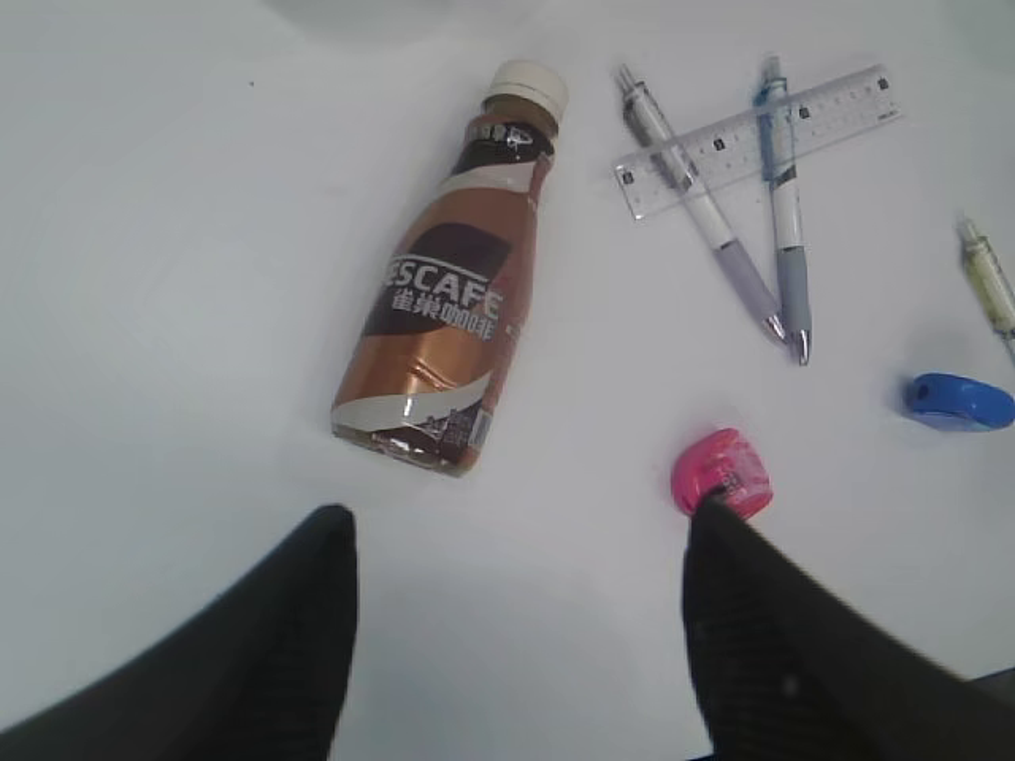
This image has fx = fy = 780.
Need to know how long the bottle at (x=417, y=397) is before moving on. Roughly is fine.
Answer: I'd say 16 centimetres.
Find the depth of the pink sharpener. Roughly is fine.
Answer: Roughly 34 centimetres from the viewpoint.
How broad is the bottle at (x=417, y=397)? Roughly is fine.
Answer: Best guess: 5 centimetres.
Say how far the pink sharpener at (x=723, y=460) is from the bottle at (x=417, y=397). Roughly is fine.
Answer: Looks like 15 centimetres.
